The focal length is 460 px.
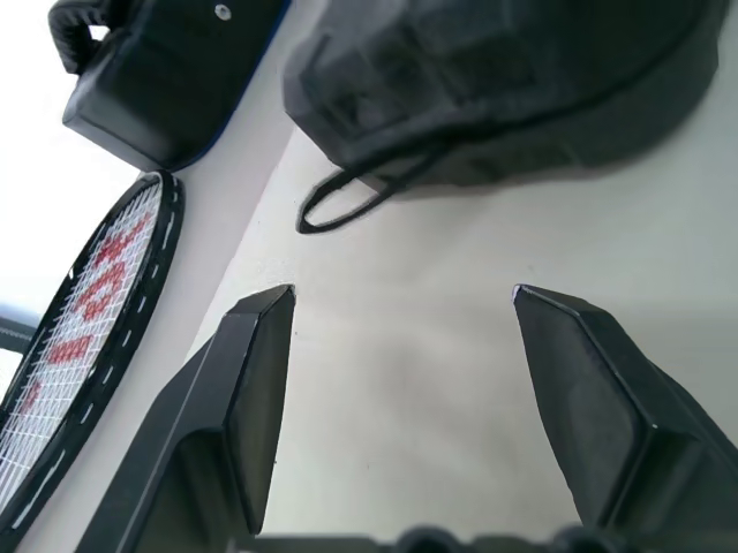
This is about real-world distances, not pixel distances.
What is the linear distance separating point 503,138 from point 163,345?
9.21 inches

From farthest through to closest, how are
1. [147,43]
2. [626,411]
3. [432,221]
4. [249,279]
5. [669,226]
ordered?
[147,43]
[249,279]
[432,221]
[669,226]
[626,411]

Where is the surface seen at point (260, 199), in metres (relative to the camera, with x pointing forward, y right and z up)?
(0.253, -0.060, 0.044)

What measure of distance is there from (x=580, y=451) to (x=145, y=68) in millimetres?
412

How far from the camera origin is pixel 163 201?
0.360 m

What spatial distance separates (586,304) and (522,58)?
60 millimetres

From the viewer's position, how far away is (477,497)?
4.08 inches

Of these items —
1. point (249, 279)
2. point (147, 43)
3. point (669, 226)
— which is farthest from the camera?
point (147, 43)

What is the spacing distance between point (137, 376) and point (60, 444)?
0.069 metres

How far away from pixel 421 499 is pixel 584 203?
0.087 metres

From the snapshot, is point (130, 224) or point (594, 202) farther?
point (130, 224)

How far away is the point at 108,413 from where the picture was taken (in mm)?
286

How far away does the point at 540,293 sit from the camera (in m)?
0.091

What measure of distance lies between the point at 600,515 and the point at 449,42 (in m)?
0.103

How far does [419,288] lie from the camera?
14.4cm

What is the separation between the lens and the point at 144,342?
11.76 inches

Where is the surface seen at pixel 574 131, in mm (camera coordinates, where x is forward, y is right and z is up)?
(112, 51, 37)

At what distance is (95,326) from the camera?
358 mm

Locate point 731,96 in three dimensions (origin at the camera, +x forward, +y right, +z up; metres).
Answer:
(0.107, 0.086, 0.044)

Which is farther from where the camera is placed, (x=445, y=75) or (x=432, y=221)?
(x=432, y=221)

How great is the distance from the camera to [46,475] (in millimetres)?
287

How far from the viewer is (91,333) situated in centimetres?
35.5

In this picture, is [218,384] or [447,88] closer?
[218,384]
